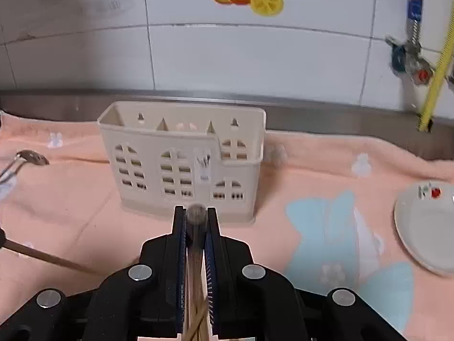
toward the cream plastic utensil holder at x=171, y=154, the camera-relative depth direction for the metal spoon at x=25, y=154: closer
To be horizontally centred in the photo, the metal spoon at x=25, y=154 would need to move right.
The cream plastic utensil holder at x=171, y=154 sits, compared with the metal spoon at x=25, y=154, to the right in the photo.
